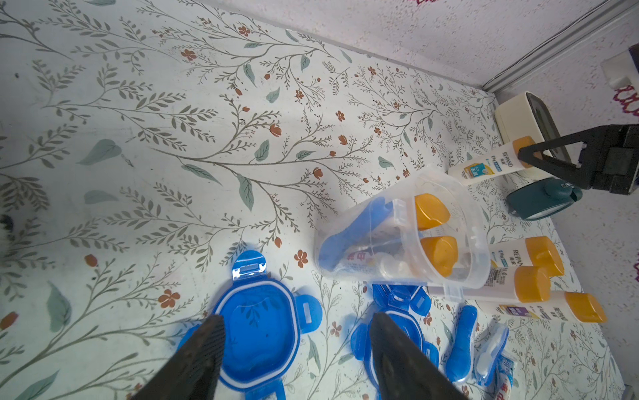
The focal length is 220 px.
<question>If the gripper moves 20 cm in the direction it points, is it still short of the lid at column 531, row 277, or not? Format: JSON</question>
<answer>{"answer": false}</answer>
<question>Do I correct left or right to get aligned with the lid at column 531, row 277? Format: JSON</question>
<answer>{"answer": "right"}</answer>
